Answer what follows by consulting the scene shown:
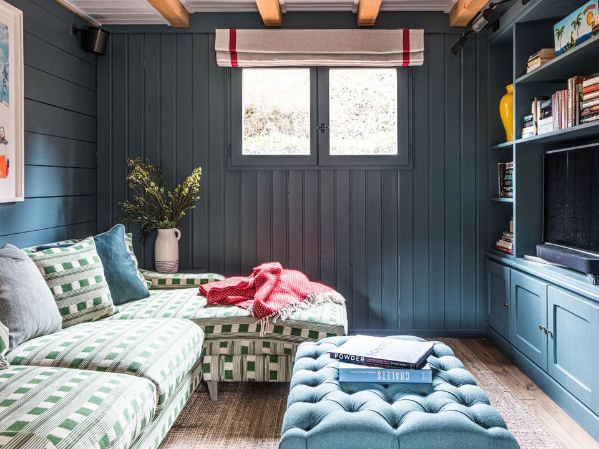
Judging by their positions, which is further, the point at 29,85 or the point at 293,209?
the point at 293,209

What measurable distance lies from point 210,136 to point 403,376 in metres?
2.49

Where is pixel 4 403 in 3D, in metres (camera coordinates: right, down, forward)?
(-0.89, 0.54, 1.51)

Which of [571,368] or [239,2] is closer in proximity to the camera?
[571,368]

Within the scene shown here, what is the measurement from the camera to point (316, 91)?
138 inches

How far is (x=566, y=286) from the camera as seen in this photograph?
2.32 metres

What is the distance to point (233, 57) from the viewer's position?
349 centimetres

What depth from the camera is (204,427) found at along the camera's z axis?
7.56 ft

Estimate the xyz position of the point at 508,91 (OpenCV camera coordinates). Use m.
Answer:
(1.43, -0.92, 3.20)

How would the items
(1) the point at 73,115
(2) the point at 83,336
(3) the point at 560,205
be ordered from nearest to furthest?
(2) the point at 83,336
(3) the point at 560,205
(1) the point at 73,115

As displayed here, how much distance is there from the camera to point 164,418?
203 centimetres

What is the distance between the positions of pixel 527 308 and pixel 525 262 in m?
0.29

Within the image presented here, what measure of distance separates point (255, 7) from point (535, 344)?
2.91 metres

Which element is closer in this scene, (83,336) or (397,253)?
(83,336)

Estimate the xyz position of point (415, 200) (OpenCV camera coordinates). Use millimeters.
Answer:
(867, -180, 3526)

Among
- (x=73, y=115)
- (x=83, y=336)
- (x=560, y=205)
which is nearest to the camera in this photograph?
(x=83, y=336)

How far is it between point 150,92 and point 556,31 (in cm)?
273

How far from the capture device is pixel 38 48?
2925mm

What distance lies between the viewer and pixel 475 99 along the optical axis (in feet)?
11.5

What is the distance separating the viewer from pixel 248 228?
141 inches

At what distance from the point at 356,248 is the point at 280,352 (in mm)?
1243

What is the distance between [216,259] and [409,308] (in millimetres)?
1498

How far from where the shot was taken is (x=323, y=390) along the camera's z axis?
161 centimetres
